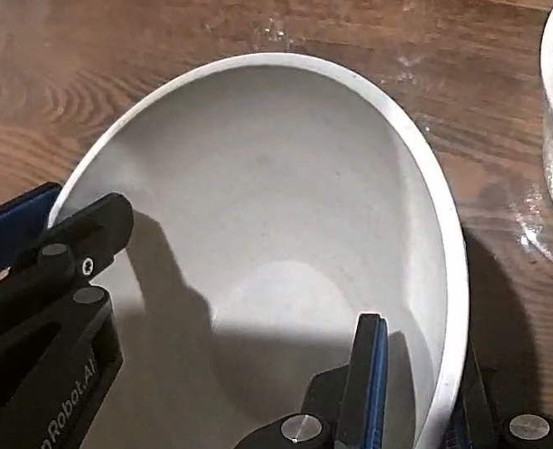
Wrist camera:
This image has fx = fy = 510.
Judging from the image, how far is the spot at pixel (490, 358) from the large white ceramic bowl at (283, 227)?
(a) 155 millimetres
(b) 40 millimetres
(c) 20 millimetres
(d) 78 millimetres
Answer: (d) 78 millimetres
Which of the two, the spot at pixel (362, 398) or the spot at pixel (166, 111), is further from the camera?
(a) the spot at pixel (362, 398)
(b) the spot at pixel (166, 111)
Answer: (b) the spot at pixel (166, 111)
I want to know how far the spot at pixel (362, 398) is from the spot at pixel (374, 255).
(a) 30 millimetres
(b) 65 millimetres
Answer: (b) 65 millimetres
How far is the large white ceramic bowl at (283, 227) from where the picture was taken?
(a) 1510 millimetres
(b) 167 millimetres
(c) 725 millimetres
(d) 348 millimetres
Answer: (b) 167 millimetres
Please tell me the depth of the spot at pixel (374, 255) as seen from the camera.
(a) 83 millimetres
(b) 145 millimetres
Answer: (b) 145 millimetres
Is the camera more than 250 millimetres away from the spot at pixel (264, 229)?
(a) No
(b) Yes
Answer: (a) No
The spot at pixel (490, 358) is it farther from camera than the spot at pixel (530, 46)?
(a) No
(b) Yes
Answer: (a) No
quick q: the spot at pixel (333, 144) under 270 millimetres from the cam?
(a) Yes
(b) No
Answer: (a) Yes
